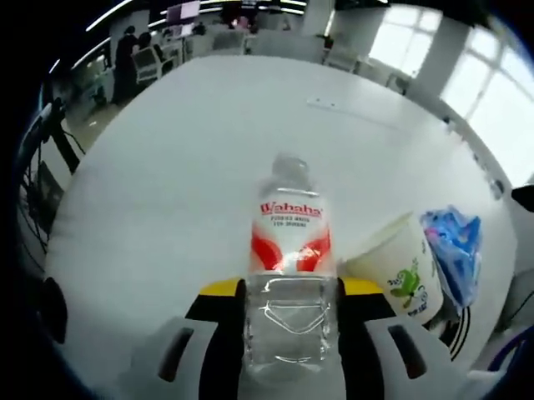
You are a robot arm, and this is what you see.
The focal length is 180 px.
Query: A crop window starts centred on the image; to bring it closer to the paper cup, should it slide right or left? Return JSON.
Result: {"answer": "right"}
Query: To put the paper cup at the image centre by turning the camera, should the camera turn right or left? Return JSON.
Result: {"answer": "right"}
